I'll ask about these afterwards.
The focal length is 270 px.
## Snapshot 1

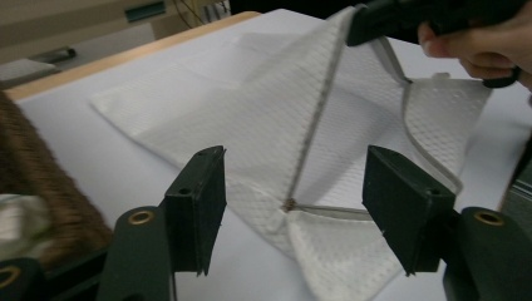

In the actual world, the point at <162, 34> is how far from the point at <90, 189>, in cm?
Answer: approximately 186.8 centimeters
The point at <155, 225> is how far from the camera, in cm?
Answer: approximately 6.3 centimeters
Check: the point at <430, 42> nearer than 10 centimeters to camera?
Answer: no
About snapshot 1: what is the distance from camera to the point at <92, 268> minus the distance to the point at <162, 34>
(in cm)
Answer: approximately -177.3 centimeters
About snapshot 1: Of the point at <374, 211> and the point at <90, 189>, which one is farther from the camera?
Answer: the point at <90, 189>
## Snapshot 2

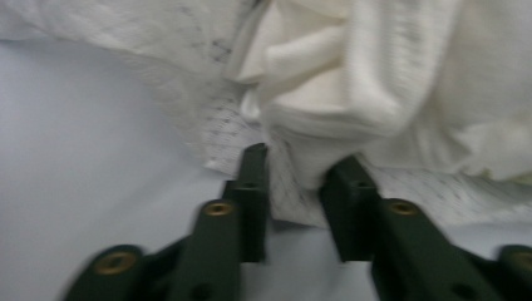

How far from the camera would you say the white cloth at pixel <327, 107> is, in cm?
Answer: approximately 7.5 centimeters
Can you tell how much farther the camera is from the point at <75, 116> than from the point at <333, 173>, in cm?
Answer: approximately 4.6 centimeters
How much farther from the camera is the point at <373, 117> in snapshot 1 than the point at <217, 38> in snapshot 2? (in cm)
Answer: 21.6 centimeters
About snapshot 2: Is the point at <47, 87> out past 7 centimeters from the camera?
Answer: yes
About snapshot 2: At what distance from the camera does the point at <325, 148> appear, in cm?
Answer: approximately 8.3 centimeters
